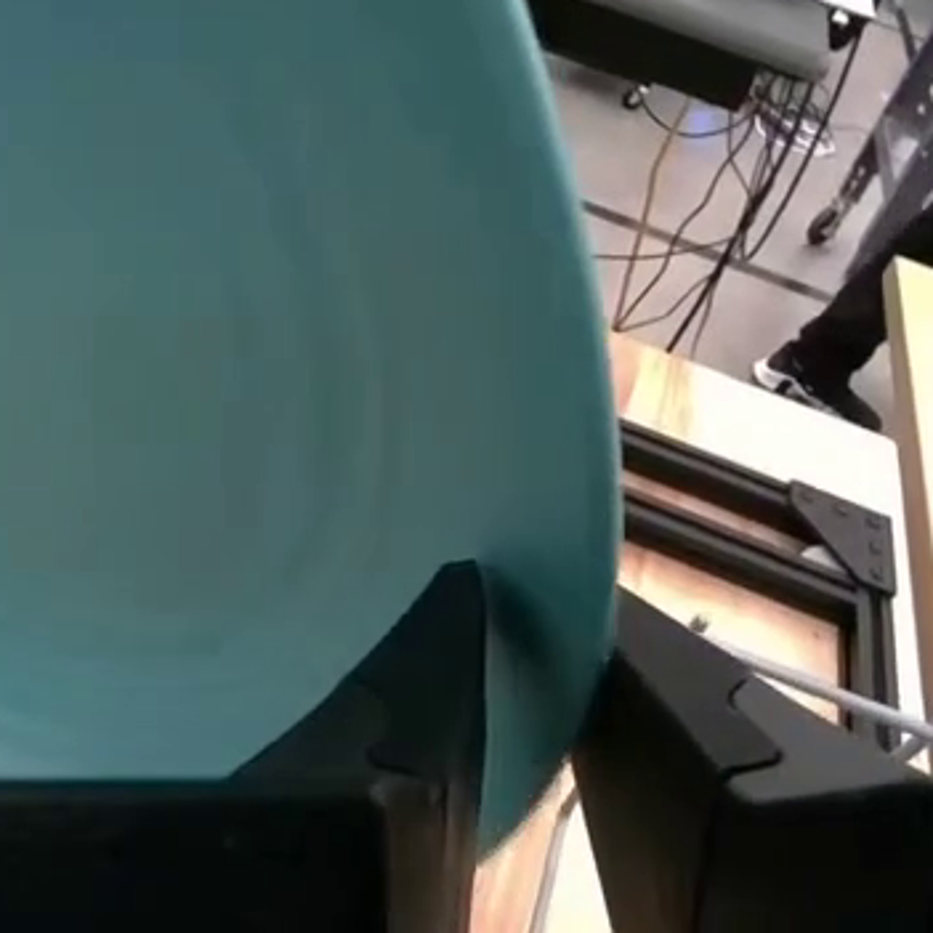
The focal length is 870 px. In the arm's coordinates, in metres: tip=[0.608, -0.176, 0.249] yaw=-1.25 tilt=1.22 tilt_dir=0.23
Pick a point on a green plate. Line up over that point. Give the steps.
Green plate: pixel (94, 344)
Spot straight below the gripper: (528, 607)
Gap right in the picture ~ -0.066 m
Gap up in the picture ~ 0.042 m
Picture right, in the arm's axes = (cos(yaw), sin(yaw)) = (cos(-1.25), sin(-1.25)) = (0.315, -0.949)
Picture up, in the arm's axes = (-sin(yaw), cos(yaw)) = (0.949, 0.315)
Move = gap right * picture right + gap up * picture up = -0.066 * (0.315, -0.949) + 0.042 * (0.949, 0.315) = (0.019, 0.076) m
New position = tip + move = (0.608, -0.176) + (0.019, 0.076) = (0.627, -0.100) m
Length of the move = sqrt(0.019**2 + 0.076**2) = 0.078 m
Lined up before the move (within 0.02 m)? 0.078 >= 0.02, so no
